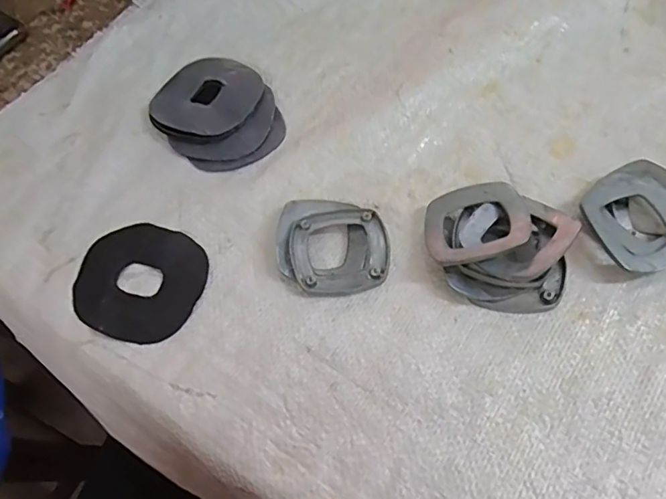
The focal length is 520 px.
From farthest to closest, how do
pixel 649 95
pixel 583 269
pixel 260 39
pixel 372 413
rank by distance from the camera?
pixel 260 39
pixel 649 95
pixel 583 269
pixel 372 413

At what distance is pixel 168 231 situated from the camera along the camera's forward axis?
1.142 ft

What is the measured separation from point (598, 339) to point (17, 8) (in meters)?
0.556

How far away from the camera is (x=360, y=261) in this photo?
0.328 m

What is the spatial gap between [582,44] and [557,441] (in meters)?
0.307

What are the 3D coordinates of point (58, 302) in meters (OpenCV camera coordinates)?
(-0.173, 0.034, 0.328)

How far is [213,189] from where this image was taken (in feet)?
1.203

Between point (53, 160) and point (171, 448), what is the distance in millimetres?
227

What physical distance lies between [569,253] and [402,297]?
108 mm

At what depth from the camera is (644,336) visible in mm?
302

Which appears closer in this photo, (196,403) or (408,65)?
(196,403)

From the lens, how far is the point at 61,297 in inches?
12.95

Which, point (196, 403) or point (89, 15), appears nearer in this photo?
point (196, 403)

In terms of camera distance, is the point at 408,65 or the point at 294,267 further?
the point at 408,65

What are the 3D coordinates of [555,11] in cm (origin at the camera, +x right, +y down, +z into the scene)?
(17.9, -19.2, 41.9)

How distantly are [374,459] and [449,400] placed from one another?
5.3cm

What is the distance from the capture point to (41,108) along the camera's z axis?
411mm

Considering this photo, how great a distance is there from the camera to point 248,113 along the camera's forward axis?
1.287 feet

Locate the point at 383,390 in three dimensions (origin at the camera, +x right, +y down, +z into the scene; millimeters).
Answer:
(29, 80, 294)

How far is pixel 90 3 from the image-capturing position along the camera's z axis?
0.481 metres

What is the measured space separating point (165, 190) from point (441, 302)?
204 mm

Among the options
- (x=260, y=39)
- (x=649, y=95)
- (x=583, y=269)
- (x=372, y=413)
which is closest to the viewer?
(x=372, y=413)

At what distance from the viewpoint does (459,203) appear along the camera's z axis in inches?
13.06
